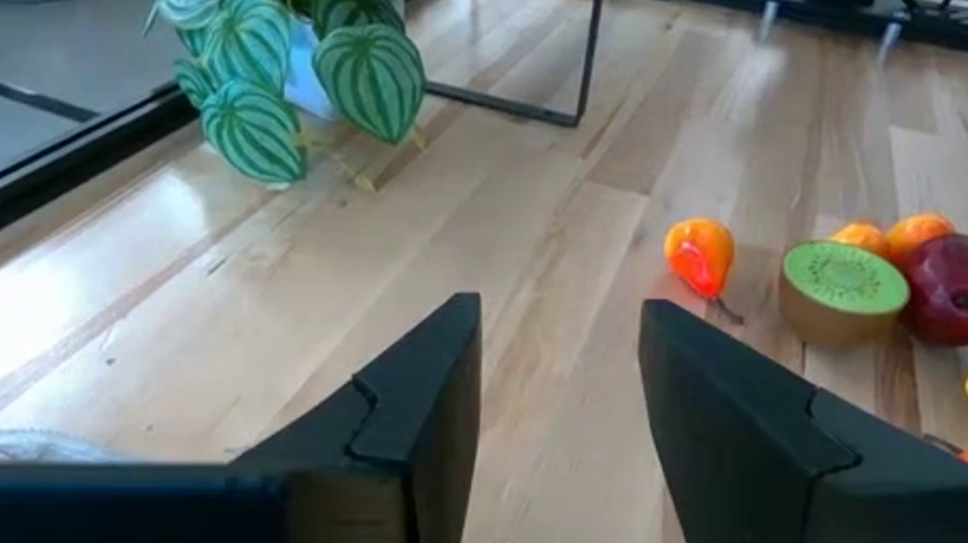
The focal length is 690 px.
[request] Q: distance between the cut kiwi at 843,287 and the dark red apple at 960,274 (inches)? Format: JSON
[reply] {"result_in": 1.9}
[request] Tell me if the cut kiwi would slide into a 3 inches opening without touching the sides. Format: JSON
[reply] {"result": true}
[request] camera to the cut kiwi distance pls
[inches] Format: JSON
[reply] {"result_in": 11.1}
